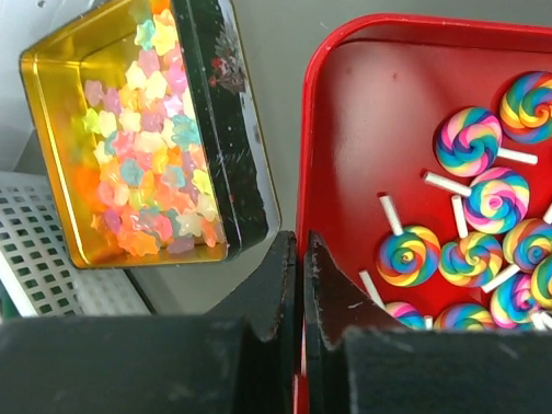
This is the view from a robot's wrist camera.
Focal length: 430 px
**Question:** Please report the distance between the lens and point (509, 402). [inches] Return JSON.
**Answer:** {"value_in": 1.2}

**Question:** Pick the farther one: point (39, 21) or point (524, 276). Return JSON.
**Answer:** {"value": "point (39, 21)"}

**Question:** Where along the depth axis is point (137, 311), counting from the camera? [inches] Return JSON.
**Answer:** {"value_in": 14.6}

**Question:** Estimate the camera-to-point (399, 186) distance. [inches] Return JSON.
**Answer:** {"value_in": 6.7}

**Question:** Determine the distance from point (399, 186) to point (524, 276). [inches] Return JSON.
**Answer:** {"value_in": 2.6}

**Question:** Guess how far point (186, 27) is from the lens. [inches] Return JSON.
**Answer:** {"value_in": 9.5}

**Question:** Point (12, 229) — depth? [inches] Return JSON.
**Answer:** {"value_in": 12.8}

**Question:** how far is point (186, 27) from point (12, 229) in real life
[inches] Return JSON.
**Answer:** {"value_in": 8.1}

